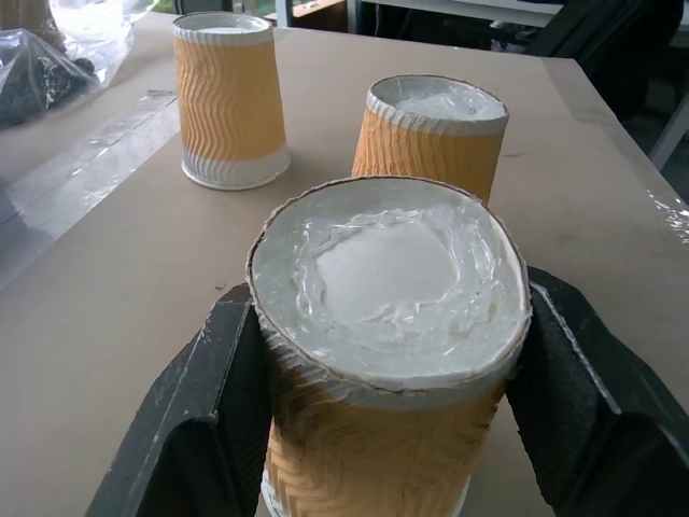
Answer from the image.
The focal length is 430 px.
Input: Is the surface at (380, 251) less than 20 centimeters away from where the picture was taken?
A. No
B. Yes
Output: B.
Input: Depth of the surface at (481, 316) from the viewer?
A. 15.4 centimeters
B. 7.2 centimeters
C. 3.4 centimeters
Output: B.
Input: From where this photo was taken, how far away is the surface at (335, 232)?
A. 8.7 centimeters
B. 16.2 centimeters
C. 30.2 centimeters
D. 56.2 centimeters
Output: A.
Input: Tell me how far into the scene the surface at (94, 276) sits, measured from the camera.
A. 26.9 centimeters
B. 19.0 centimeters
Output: B.
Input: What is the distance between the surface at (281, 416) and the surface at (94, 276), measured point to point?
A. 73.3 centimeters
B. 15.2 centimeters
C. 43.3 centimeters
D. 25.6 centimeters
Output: B.
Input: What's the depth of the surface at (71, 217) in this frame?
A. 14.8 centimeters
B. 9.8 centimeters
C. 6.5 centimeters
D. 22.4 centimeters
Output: D.
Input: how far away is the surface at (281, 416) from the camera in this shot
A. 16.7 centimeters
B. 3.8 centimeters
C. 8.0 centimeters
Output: C.
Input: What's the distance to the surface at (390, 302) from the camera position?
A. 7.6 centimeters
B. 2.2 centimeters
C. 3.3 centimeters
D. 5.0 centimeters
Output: A.
